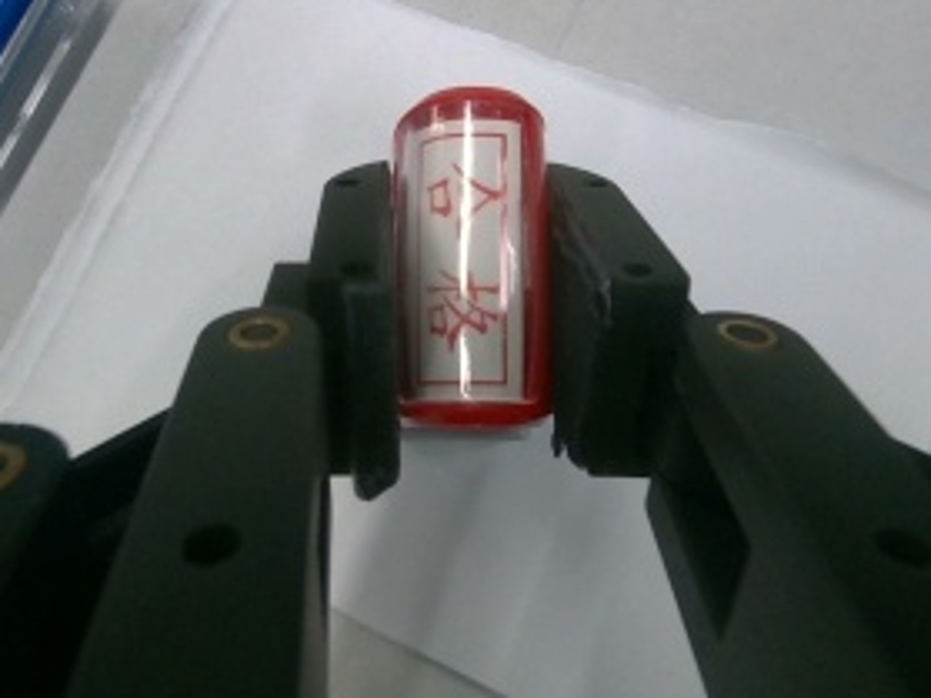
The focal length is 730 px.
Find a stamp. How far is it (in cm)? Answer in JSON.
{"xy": [468, 262], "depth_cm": 9.7}
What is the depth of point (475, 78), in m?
0.139
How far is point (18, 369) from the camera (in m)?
0.131
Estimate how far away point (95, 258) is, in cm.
13.4
